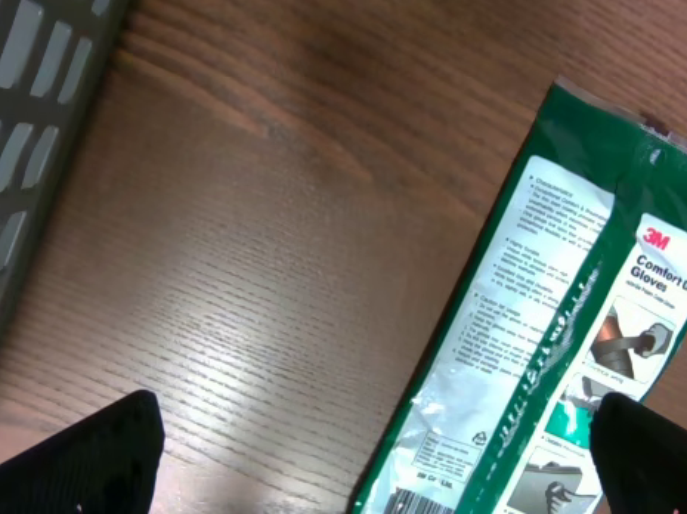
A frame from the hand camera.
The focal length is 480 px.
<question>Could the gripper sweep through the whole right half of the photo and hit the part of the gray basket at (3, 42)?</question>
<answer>no</answer>
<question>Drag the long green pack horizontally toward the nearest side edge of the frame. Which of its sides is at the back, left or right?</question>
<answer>left</answer>
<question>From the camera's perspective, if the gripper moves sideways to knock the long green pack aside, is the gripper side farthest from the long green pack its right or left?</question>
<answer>left</answer>
